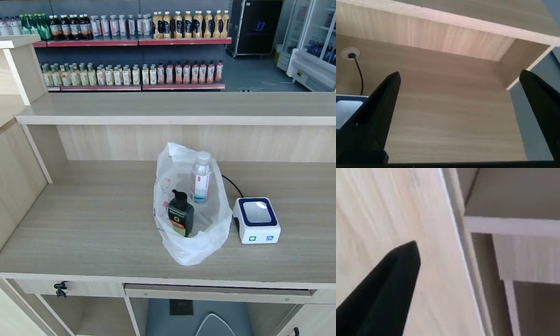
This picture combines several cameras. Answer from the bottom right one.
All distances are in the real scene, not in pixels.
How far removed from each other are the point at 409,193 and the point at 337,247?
157 mm

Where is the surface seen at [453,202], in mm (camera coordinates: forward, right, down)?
(430, 8, -57)

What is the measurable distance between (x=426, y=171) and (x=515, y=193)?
0.376 feet

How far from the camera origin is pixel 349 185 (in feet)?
1.455

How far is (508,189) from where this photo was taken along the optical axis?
455 mm

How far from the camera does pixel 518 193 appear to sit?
0.449m

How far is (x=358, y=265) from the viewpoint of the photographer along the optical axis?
553 mm

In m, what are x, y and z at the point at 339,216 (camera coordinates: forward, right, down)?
(0.486, -0.129, -0.043)

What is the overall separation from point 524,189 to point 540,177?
32mm

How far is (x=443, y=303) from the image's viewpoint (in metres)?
0.578

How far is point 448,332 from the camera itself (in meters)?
0.644

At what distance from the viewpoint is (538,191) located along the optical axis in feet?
1.459

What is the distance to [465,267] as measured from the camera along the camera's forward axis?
50.4 centimetres

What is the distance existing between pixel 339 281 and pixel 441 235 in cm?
20.8

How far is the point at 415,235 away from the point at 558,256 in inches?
7.24

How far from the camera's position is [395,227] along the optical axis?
1.564 feet

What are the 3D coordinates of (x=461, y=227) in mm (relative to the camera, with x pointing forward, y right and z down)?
(459, 18, -30)

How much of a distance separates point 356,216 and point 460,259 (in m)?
0.138
